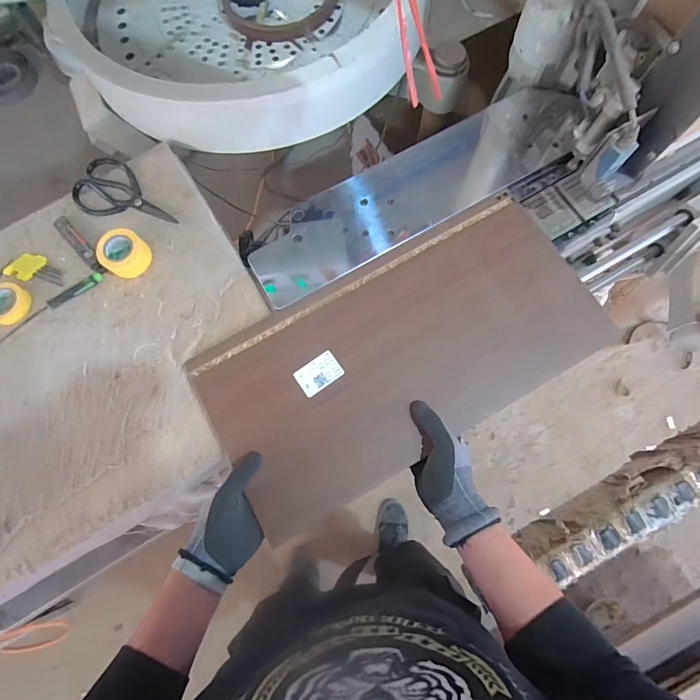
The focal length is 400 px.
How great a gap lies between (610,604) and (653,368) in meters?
0.845

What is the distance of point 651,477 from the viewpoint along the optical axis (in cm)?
54.5

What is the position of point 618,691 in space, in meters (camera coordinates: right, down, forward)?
(0.229, 0.291, 0.340)

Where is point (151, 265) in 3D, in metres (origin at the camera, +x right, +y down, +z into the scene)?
(-0.306, -0.130, 0.615)

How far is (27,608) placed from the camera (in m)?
1.062

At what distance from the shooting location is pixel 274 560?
1.333 metres

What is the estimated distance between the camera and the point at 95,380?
0.581m

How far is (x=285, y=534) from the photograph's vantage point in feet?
1.644

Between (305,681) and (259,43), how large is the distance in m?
0.895

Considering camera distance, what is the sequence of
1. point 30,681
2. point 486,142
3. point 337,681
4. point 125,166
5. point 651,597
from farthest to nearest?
point 30,681, point 651,597, point 486,142, point 125,166, point 337,681

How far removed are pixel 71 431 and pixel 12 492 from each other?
110 mm

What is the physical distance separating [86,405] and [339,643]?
1.552 feet

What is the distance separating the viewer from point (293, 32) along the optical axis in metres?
0.710

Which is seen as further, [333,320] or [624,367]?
[624,367]

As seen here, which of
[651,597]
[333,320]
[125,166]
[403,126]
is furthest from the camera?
[651,597]

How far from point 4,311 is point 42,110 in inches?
67.91

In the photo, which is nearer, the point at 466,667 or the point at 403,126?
the point at 466,667

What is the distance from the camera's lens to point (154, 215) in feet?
2.100

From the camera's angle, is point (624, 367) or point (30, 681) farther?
point (30, 681)

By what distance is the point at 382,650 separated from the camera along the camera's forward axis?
312mm

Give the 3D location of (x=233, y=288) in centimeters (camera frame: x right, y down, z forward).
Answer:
(-17.6, -9.2, 59.8)

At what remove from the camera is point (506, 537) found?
0.449 metres

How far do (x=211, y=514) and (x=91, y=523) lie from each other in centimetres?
20.4
